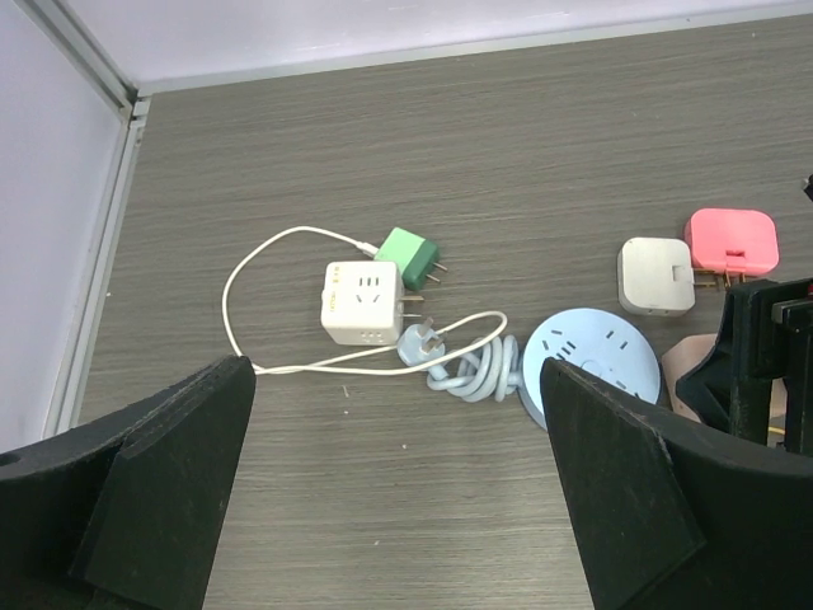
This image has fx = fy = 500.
Input: Is the small white adapter near (656, 273) too wide to fit in the gripper, which opens to 4 centimetres? Write 1 for yes and 0 for no.
Output: 1
Input: If the round blue socket stays put, which way does the pink adapter near (729, 240) go to reach it, right or left?
Output: Left.
Input: with the pink adapter near (729, 240) as reference, is the round blue socket up or down in the image
Output: Down.
Input: Is the pink adapter near (729, 240) too wide for fingers limited to a 3 centimetres opening? Write 1 for yes and 0 for no.
Output: 1
Input: How must the round blue socket near (593, 339) translate in the camera frame (left/right, up/down, forward/back) to arrive where the small white adapter near (656, 273) is? Round it.
Output: Right by 6 centimetres / up by 5 centimetres / forward by 3 centimetres.
